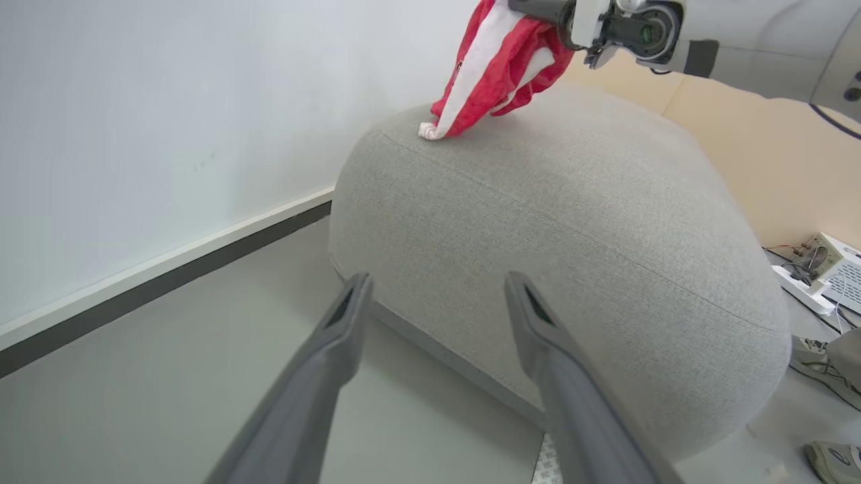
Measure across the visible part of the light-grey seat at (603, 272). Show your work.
True size ≈ 51.2 cm
Endpoints: (376, 124), (777, 386)
Apparent size = √((777 - 376)² + (386 - 124)²) = 479 px
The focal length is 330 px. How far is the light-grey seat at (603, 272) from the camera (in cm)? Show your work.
Distance from the camera = focal length · true size / apparent size = 330 · 51.2 / 479 = 35.3 cm
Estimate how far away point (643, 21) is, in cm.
28.3
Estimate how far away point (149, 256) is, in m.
0.46
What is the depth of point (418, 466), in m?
0.41
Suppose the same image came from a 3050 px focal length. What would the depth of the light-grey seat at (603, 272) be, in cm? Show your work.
Distance from the camera = focal length · true size / apparent size = 3050 · 51.2 / 479 = 326.0 cm
